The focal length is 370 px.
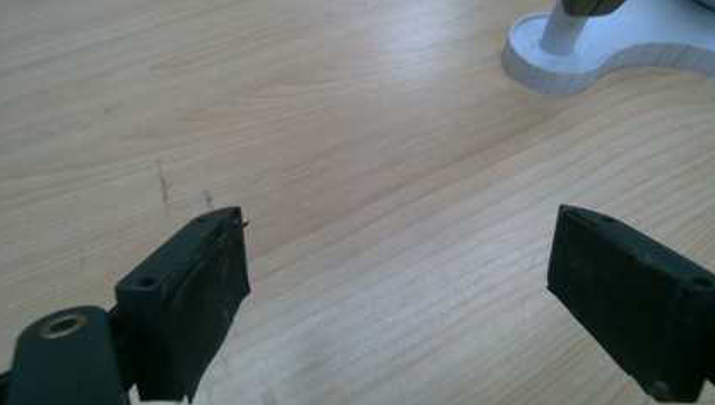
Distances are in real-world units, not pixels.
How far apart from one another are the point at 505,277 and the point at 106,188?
0.676ft

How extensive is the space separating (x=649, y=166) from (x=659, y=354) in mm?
166

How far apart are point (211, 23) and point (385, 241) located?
211 mm

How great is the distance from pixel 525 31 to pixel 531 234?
0.14m

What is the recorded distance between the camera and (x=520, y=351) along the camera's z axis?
0.489 feet

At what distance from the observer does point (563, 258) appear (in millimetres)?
92

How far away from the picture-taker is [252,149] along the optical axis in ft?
0.68

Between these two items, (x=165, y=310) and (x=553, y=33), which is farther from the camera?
(x=553, y=33)

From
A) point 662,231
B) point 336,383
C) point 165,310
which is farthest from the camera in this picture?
point 662,231

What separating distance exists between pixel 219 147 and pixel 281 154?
36 millimetres

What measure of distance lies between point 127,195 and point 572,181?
23.1 centimetres

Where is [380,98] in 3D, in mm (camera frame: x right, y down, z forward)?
(14, -63, 224)

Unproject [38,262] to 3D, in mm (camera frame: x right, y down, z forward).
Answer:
(-152, 29, 176)

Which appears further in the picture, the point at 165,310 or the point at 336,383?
the point at 336,383

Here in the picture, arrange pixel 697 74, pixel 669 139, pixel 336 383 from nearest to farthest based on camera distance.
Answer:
pixel 336 383 → pixel 669 139 → pixel 697 74

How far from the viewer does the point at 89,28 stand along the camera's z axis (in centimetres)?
27.0

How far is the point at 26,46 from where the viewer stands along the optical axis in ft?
0.85

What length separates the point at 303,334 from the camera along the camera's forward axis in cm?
15.6

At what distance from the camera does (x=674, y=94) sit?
0.715ft

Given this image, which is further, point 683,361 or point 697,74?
point 697,74

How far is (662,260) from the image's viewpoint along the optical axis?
0.07 meters

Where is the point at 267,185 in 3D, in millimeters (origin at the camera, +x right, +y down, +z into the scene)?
(-47, -9, 195)

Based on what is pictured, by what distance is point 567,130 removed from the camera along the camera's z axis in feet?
0.68
